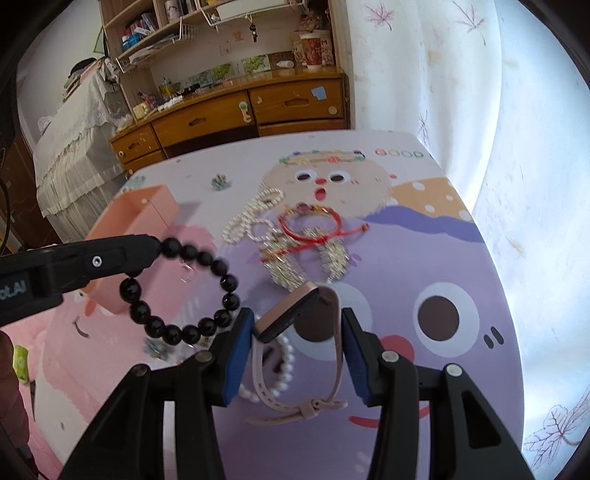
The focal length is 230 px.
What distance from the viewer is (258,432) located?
0.400ft

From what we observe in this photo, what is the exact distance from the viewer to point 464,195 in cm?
22.6

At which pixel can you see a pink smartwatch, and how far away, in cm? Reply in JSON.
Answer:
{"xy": [288, 314], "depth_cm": 11.4}

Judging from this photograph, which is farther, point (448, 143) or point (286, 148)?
point (286, 148)

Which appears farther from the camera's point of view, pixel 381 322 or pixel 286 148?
pixel 286 148

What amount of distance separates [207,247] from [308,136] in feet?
0.925

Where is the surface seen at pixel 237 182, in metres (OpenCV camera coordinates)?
(-0.086, -0.104, 0.310)

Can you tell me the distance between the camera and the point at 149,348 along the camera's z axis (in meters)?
0.170

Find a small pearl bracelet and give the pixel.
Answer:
[282,366]

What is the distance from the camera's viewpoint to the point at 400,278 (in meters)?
0.181

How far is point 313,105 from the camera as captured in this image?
683 mm

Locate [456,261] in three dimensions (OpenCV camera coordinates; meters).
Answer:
(0.156, 0.008, 0.180)

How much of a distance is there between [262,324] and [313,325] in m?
0.068

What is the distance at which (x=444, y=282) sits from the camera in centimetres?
17.0

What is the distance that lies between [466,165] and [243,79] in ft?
3.228

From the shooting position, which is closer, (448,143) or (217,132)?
(448,143)

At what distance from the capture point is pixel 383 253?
0.654 ft

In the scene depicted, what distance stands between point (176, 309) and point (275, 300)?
0.101 m

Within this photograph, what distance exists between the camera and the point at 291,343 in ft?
0.534
